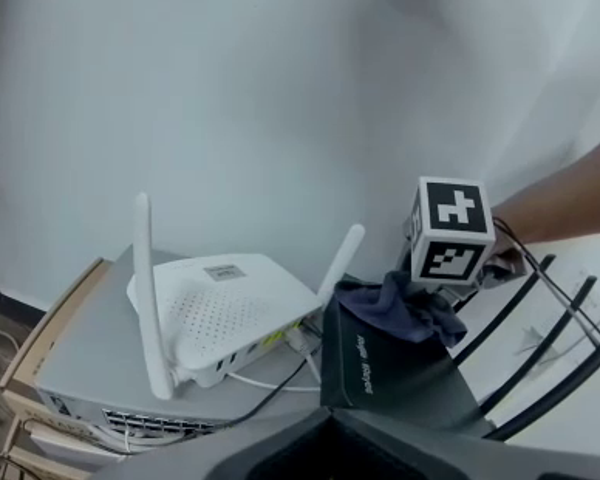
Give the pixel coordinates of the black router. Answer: (378, 361)
